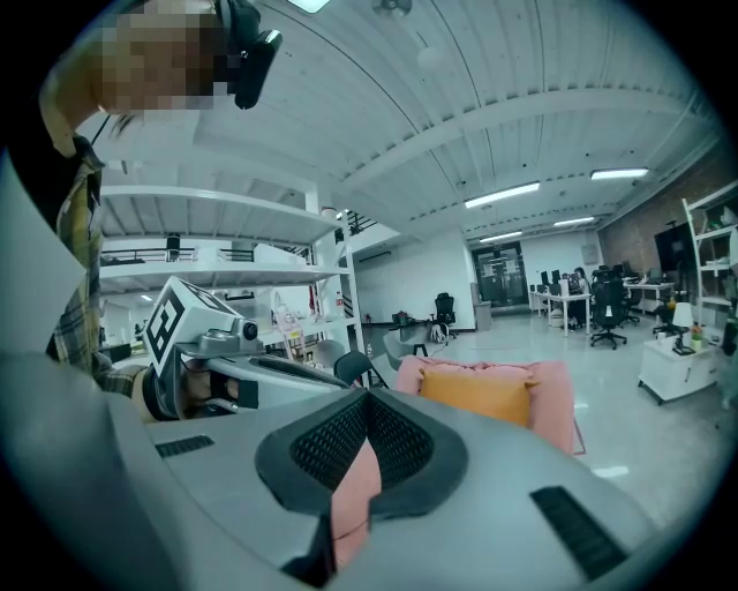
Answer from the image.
In camera coordinates, pixel <451, 201> has a depth of 3.00 m.
In the depth comparison of pixel <514, 239> and pixel <280, 239>, the closer one is pixel <280, 239>.
Looking through the camera, pixel <443, 301> is about 4.29 m away.
